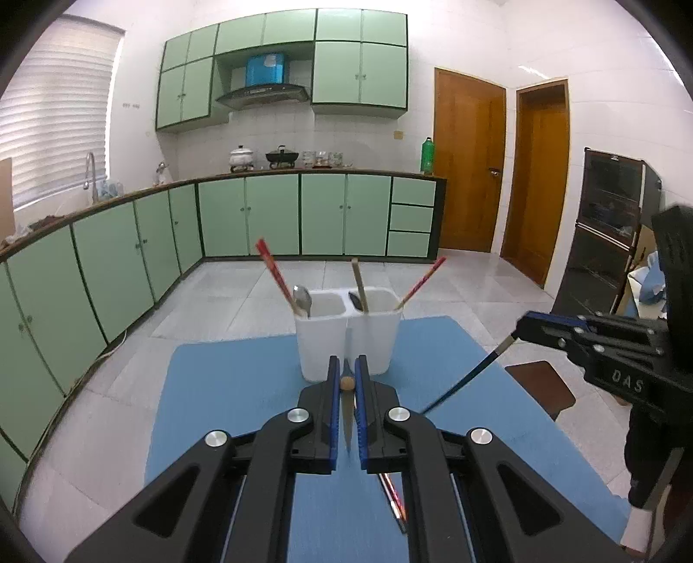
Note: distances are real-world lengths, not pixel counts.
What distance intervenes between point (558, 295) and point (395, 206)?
4.623 feet

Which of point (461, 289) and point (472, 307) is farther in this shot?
point (461, 289)

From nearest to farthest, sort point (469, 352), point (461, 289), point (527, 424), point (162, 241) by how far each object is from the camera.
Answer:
point (527, 424), point (469, 352), point (162, 241), point (461, 289)

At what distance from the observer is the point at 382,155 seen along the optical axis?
2.280 metres

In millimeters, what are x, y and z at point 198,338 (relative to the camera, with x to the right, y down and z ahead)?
(-779, 231, 1230)

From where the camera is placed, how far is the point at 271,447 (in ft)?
0.206

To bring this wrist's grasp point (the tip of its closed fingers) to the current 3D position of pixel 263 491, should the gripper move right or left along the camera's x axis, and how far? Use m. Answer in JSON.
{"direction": "left", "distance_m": 0.019}

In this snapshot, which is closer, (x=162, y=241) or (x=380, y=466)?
(x=380, y=466)

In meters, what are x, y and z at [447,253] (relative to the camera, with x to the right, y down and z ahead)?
(1.054, -0.426, 2.599)

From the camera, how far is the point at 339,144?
2224 mm

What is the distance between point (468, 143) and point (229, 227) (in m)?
2.458

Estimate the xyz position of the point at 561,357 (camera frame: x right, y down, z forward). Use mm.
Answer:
(1231, 363, 1118)

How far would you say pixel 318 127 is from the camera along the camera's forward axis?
2.137m

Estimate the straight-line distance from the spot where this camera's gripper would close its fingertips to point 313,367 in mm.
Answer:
256

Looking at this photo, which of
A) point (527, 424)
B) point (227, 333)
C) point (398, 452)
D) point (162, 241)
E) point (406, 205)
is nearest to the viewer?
point (398, 452)

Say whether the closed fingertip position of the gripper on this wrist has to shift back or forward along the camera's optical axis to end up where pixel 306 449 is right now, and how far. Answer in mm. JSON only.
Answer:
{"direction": "back", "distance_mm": 63}

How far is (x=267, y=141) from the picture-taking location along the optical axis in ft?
7.111

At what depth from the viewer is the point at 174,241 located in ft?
5.369

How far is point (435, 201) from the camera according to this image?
1.996 m

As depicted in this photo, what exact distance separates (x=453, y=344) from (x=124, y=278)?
1593 mm

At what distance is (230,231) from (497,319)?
7.065 feet

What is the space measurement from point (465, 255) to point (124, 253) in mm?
2893

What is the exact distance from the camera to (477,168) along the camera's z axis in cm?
232.3

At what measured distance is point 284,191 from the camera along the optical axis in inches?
76.81

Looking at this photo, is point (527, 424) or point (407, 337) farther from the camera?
point (407, 337)

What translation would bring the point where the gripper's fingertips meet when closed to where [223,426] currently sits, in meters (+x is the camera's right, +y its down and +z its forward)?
(-0.163, 0.142, 0.164)

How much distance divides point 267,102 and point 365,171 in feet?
3.997
